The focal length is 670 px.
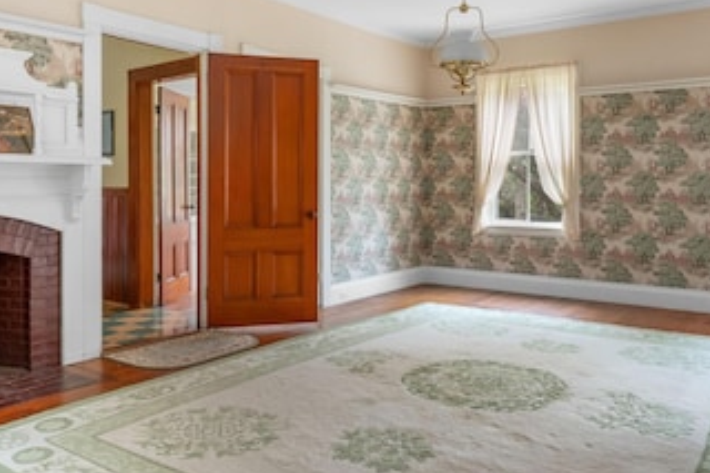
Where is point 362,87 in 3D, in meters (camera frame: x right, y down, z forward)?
(0.07, -1.57, 6.93)

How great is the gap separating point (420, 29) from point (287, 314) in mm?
3552

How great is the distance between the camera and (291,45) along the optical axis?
6048 mm

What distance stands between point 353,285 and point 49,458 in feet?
13.7

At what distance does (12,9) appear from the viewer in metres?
3.86

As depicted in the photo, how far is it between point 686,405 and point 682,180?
3.22 m

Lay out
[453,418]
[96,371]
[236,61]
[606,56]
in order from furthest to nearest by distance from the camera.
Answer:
[606,56]
[236,61]
[96,371]
[453,418]

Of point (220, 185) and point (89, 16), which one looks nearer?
point (89, 16)

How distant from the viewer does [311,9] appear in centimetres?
623

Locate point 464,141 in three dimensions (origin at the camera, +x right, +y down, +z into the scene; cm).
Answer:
(124, -111, 764)

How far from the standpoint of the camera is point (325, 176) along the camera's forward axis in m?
6.40

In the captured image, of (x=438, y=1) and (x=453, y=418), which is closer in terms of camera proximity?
(x=453, y=418)

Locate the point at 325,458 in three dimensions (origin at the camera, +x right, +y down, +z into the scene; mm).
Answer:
(-135, 940, 2979)

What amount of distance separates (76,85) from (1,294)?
1.41 meters

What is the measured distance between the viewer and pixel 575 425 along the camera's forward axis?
3.42 meters

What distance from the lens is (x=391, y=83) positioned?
7.42m

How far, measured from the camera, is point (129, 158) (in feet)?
21.2

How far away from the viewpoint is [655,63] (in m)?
6.39

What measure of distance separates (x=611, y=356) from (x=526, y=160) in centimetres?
309

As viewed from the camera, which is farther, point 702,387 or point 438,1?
point 438,1

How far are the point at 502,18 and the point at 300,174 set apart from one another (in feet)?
9.53

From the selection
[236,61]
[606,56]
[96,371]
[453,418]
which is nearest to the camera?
[453,418]

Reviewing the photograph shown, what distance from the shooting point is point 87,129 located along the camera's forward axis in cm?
428
